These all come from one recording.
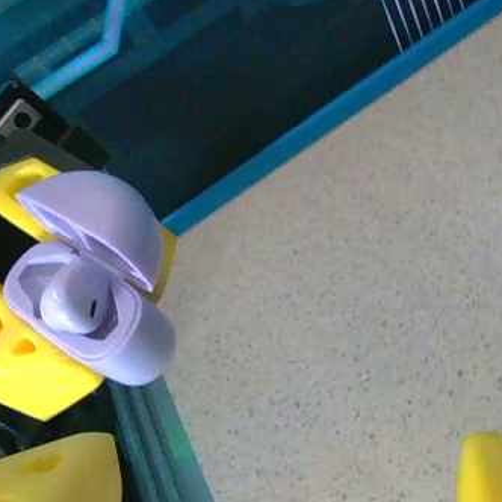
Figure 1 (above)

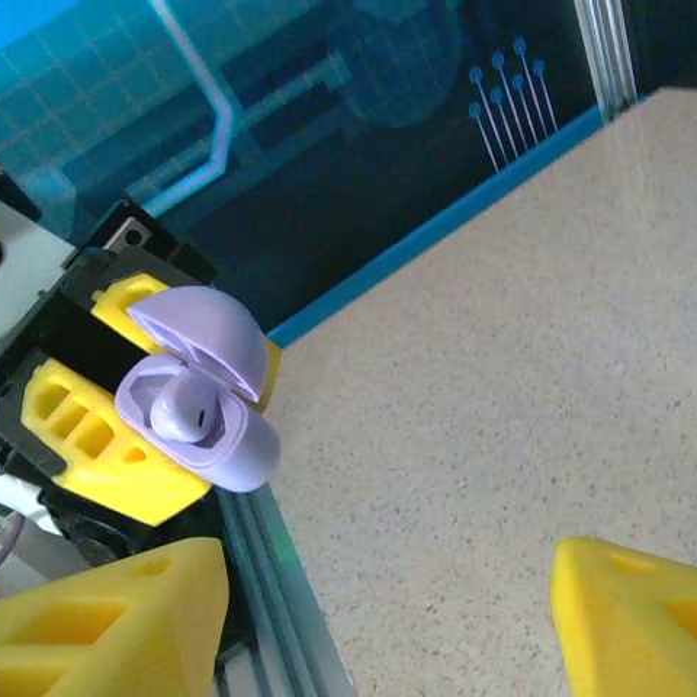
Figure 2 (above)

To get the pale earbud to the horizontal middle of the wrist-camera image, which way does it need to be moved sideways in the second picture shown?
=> Right
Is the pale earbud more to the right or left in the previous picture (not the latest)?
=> Left
